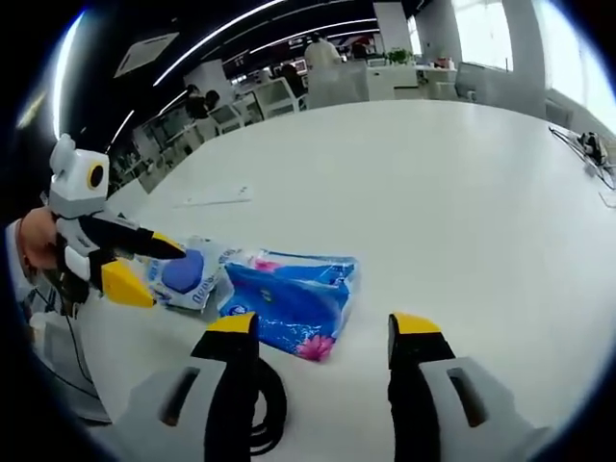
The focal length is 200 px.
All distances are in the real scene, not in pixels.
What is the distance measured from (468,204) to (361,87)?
4.040 feet

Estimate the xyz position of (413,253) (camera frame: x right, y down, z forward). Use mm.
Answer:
(103, 32, 205)

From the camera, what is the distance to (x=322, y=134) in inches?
20.12

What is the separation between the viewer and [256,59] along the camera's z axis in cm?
237.3

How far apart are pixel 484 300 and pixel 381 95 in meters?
2.887

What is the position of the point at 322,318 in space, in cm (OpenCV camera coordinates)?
(0.3, 8.4, 16.8)

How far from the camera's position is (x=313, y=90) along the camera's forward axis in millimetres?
1222

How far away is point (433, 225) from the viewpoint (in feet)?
0.727

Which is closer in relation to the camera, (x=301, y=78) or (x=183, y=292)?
(x=183, y=292)

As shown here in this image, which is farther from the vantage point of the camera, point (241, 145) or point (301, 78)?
point (301, 78)

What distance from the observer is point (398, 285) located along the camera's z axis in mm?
185

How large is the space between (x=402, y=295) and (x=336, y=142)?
1.246ft

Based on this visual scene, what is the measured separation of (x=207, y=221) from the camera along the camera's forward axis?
0.356 metres

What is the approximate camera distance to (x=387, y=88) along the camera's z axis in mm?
2286

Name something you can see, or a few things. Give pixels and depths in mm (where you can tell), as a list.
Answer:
- cable (265,404)
- tissue pack (289,298): 182 mm
- bag (183,274): 242 mm

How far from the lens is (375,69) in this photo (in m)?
2.147

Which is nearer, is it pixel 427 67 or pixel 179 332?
pixel 179 332

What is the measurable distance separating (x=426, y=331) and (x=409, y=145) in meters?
0.387
